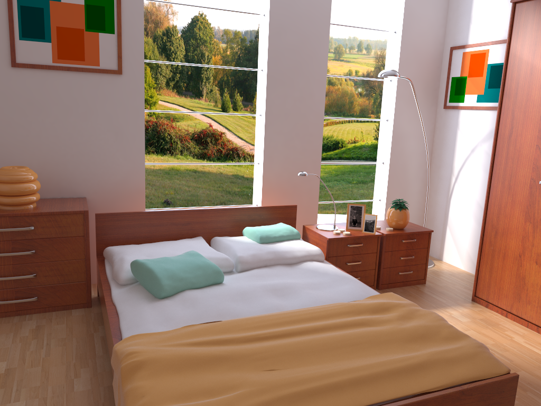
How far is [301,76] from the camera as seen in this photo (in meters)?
3.61

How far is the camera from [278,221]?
11.5ft

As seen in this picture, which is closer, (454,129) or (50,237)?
(50,237)

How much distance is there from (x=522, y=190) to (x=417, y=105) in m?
1.18

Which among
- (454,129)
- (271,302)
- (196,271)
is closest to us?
(271,302)

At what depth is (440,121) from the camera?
4145 millimetres

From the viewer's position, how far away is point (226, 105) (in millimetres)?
5531

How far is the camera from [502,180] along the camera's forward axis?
9.96 feet

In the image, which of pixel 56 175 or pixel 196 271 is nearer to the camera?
pixel 196 271

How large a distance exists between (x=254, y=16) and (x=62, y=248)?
373 centimetres

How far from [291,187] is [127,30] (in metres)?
1.65

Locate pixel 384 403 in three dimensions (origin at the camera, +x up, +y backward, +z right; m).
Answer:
(-0.69, -1.62, 0.39)

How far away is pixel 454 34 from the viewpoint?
13.0ft

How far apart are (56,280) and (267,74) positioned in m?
2.02

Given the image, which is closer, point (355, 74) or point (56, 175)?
point (56, 175)

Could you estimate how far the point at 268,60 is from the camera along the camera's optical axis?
3.48 meters

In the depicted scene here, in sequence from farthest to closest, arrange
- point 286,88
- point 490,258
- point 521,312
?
point 286,88 > point 490,258 > point 521,312

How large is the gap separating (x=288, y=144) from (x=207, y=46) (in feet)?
7.50

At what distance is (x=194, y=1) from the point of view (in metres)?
5.18

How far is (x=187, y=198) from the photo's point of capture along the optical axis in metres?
5.60

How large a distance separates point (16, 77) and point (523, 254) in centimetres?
331

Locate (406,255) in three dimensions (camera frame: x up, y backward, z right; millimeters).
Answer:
(-385, -3463, 1002)

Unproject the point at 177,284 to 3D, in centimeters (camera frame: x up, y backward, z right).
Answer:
(-41, -236, -47)
